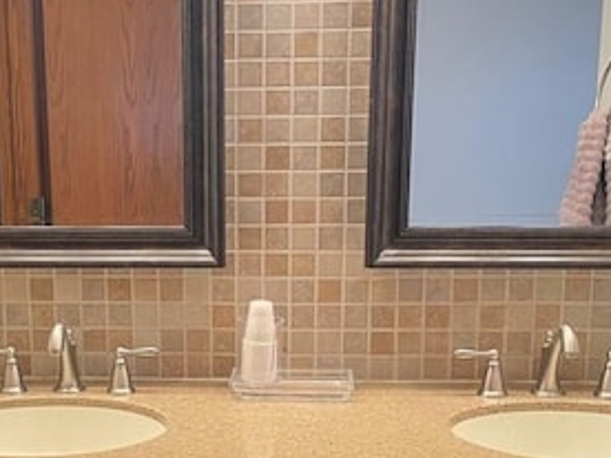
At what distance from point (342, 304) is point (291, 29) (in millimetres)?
527

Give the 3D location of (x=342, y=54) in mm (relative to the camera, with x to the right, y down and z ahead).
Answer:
(64, -320, 1944)

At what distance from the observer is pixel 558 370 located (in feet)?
6.57

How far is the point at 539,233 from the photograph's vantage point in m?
1.97

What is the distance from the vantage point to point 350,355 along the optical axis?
2.01 meters

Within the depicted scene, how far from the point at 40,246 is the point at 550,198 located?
97cm

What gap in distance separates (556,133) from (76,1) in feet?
3.01

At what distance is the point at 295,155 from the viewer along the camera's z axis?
197 centimetres

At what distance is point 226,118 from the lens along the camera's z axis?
6.38ft

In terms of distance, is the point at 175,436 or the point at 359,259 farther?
the point at 359,259

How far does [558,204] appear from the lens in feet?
6.45

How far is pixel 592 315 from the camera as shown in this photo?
2.01 meters

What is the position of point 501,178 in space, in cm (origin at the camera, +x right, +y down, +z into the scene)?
(36, -9, 196)

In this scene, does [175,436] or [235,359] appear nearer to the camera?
[175,436]

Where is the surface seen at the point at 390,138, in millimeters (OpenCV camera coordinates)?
(155, -165, 1940)

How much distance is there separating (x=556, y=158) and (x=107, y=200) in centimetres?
84

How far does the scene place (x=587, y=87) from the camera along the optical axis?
194 cm

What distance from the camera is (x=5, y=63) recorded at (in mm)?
1921

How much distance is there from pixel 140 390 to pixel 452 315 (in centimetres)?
63

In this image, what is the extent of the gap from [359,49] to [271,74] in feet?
0.55
